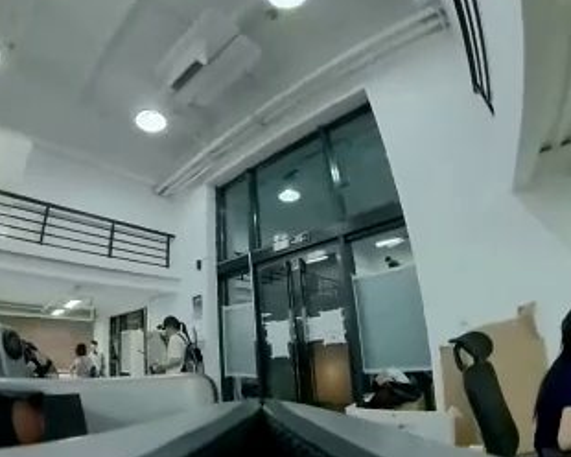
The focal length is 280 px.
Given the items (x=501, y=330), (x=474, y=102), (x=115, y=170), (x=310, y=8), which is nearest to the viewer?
(x=501, y=330)

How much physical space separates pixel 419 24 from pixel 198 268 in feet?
17.937

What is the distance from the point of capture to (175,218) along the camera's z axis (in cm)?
635.0

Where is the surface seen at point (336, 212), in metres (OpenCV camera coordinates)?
(0.756, -0.240, 4.152)

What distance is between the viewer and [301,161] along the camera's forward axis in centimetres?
494.2

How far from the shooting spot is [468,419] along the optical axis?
2.006 meters

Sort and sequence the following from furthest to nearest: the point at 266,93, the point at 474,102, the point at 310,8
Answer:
the point at 266,93
the point at 310,8
the point at 474,102

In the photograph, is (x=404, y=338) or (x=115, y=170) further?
(x=115, y=170)

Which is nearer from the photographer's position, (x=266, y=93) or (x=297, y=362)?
(x=297, y=362)

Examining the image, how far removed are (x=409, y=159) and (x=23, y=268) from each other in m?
6.071

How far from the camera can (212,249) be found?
5.504m

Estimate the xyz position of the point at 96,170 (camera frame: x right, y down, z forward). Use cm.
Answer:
(-414.1, -138.4, 543.6)

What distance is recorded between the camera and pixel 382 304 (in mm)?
3346

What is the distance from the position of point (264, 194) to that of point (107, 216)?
3.327 meters

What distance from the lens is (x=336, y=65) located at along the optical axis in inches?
149.84

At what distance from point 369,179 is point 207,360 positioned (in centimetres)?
411.7

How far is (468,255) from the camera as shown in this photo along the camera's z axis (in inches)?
102.03

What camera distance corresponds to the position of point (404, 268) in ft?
10.845

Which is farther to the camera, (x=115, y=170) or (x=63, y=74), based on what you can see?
(x=115, y=170)

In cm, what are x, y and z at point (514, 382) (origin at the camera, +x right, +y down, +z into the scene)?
(215.8, 134.6, 193.5)

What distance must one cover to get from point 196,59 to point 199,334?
4.572 m

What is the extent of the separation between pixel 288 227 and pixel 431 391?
3.211 metres

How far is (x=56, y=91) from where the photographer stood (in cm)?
423.6
